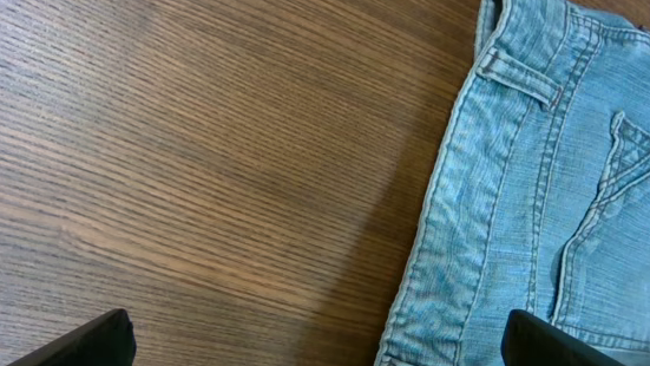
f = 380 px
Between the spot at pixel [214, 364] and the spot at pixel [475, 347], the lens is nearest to the spot at pixel [214, 364].
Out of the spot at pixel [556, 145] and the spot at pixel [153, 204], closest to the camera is the spot at pixel [153, 204].
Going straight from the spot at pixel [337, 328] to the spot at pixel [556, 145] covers 15 cm.
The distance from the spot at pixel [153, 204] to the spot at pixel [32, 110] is 5 cm.
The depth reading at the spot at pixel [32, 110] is 14 cm.
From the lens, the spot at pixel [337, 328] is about 18 cm away.
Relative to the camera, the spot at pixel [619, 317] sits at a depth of 24 cm.
